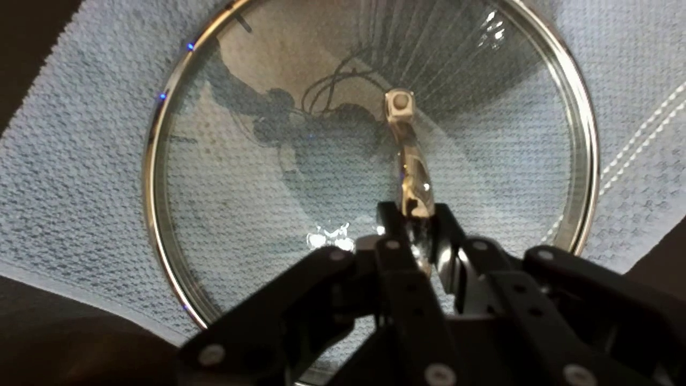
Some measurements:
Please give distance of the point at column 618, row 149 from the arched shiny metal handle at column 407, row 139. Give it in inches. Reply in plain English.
Roughly 5.9 inches in a straight line.
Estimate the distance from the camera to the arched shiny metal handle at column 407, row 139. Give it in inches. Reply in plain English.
That's 7.0 inches.
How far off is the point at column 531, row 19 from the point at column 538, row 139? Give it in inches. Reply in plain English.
~2.7 inches
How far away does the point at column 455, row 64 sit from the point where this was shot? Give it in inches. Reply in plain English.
The point at column 455, row 64 sits about 8.5 inches away.
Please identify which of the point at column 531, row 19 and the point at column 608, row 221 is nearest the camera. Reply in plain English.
The point at column 531, row 19.
